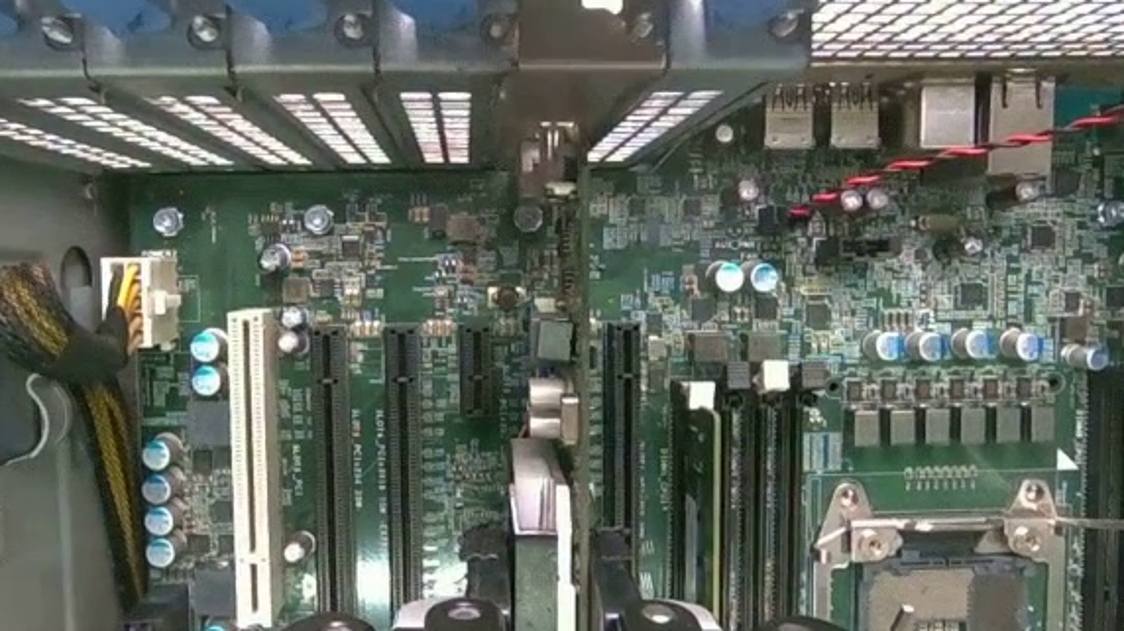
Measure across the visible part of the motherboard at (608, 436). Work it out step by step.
True size ≈ 27.1 cm
Opposite edges: (146, 465), (1089, 406)
Size in the image = √((1089 - 146)² + (465 - 406)²) = 945 px
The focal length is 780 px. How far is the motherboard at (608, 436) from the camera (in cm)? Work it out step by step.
Distance = focal length × true size / size in the image = 780 × 27.1 / 945 = 22.4 cm
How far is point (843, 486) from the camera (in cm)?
22.3
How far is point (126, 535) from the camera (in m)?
0.210
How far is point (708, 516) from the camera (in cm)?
21.5
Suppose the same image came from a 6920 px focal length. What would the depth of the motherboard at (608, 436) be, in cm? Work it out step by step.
Distance = focal length × true size / size in the image = 6920 × 27.1 / 945 = 198.4 cm
